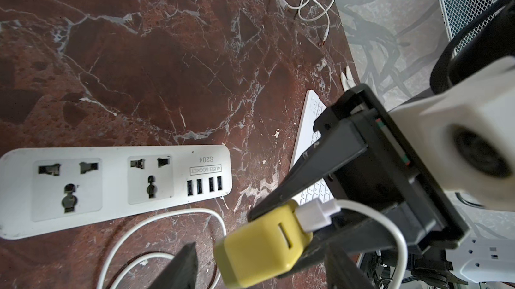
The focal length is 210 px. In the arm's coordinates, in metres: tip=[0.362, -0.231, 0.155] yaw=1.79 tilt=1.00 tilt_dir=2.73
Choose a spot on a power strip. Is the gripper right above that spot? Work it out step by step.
Power strip: at (107, 184)
Spot straight below the gripper: (232, 245)
Offset right in the picture ~ -0.047 m
Offset up in the picture ~ 0.031 m
Picture right, in the arm's axes = (cos(yaw), sin(yaw)) = (cos(1.79), sin(1.79)) = (-0.217, 0.976)
Picture up, in the arm's axes = (-sin(yaw), cos(yaw)) = (-0.976, -0.217)
Move = offset right * picture right + offset up * picture up = -0.047 * (-0.217, 0.976) + 0.031 * (-0.976, -0.217) = (-0.020, -0.053) m
New position = tip + move = (0.362, -0.231) + (-0.020, -0.053) = (0.342, -0.284) m
Length of the move = sqrt((-0.020)**2 + (-0.053)**2) = 0.057 m
Lined up (within 0.02 m)? 0.057 >= 0.02, so no
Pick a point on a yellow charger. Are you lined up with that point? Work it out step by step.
Yellow charger: at (262, 248)
Spot straight below the gripper: (232, 245)
Offset right in the picture ~ 0.009 m
Offset up in the picture ~ -0.001 m
Picture right, in the arm's axes = (cos(yaw), sin(yaw)) = (cos(1.79), sin(1.79)) = (-0.217, 0.976)
Picture up, in the arm's axes = (-sin(yaw), cos(yaw)) = (-0.976, -0.217)
Move = offset right * picture right + offset up * picture up = 0.009 * (-0.217, 0.976) + (-0.001) * (-0.976, -0.217) = (-0.001, 0.009) m
New position = tip + move = (0.362, -0.231) + (-0.001, 0.009) = (0.361, -0.222) m
Length of the move = sqrt((-0.001)**2 + 0.009**2) = 0.009 m
Lined up (within 0.02 m)? 0.009 < 0.02, so yes
